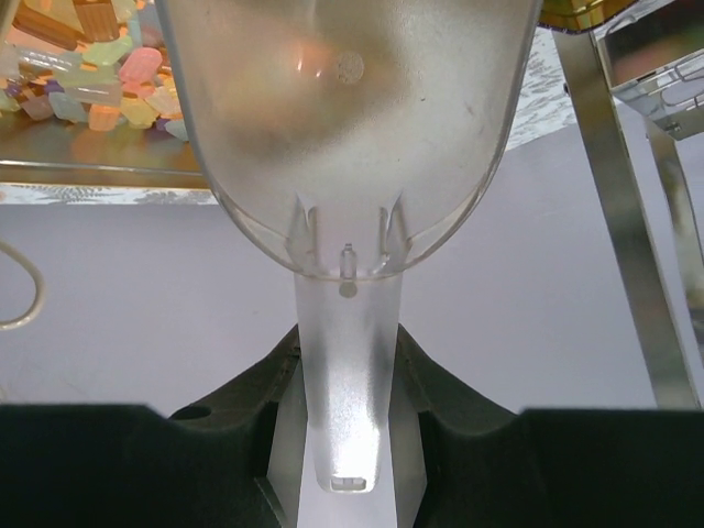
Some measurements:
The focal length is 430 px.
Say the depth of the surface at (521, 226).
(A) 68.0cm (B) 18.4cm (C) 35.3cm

(A)

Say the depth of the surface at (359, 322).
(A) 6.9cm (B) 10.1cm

(B)

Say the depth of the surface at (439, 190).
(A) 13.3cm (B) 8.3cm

(B)

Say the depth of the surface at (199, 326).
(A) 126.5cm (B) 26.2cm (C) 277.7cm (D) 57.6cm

(D)

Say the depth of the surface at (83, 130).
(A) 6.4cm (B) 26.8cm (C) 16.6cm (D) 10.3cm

(B)

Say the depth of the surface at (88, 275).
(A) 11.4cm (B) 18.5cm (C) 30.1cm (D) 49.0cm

(D)

